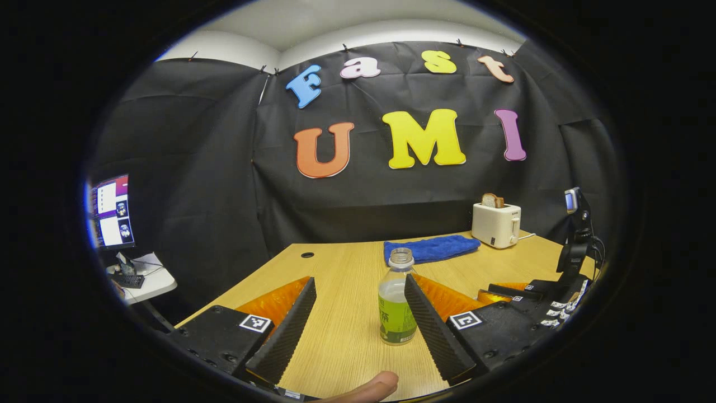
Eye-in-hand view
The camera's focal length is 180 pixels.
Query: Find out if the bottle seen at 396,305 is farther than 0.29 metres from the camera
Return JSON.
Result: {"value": false}
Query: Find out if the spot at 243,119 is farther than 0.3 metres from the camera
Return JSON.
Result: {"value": true}
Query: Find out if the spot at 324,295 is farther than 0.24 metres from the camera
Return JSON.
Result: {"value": true}
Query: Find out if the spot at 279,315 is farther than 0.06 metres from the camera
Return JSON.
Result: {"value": true}
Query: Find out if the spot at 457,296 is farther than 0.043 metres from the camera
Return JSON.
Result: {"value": true}
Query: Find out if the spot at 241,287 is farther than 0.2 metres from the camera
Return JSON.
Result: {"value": true}
